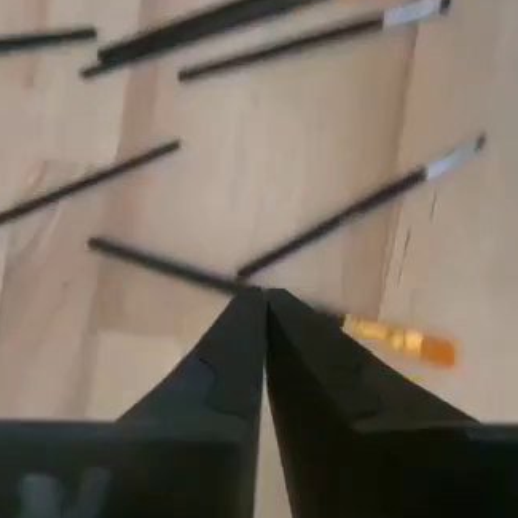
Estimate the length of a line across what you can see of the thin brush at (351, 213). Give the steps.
Actual span ≈ 14.0 cm
Opposite edges: (237, 274), (485, 142)
Span in pixels = sqrt((485 - 237)^2 + (274 - 142)^2) = 281 px
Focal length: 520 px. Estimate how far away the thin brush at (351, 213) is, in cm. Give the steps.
Depth = focal length * actual span / span in pixels = 520 * 14.0 / 281 = 25.9 cm
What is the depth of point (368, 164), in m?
0.257
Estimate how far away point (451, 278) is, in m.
0.256
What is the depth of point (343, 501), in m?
0.059
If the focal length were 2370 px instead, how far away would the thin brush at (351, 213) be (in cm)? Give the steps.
Depth = focal length * actual span / span in pixels = 2370 * 14.0 / 281 = 118.1 cm
